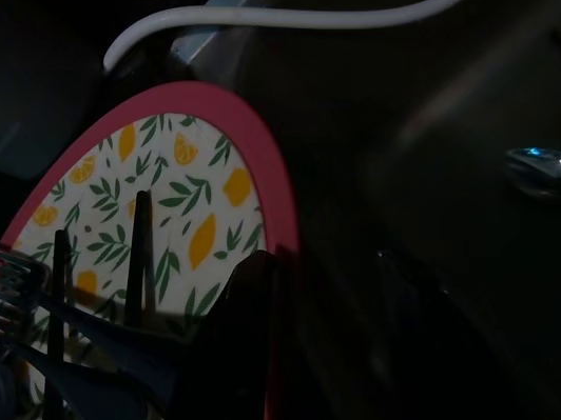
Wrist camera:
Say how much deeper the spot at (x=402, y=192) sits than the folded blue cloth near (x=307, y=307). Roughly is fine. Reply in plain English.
I don't see the folded blue cloth anywhere in the frame.

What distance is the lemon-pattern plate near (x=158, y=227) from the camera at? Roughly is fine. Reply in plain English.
In camera coordinates, the lemon-pattern plate near (x=158, y=227) has a depth of 158 millimeters.

